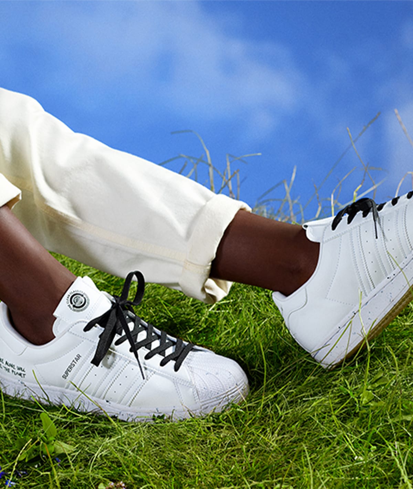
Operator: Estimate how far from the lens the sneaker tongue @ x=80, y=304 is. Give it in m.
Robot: ~0.905 m.
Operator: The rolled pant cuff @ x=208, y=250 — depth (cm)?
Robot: ~93.7 cm.
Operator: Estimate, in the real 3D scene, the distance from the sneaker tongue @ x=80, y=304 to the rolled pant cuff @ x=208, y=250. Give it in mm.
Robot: ~164 mm.
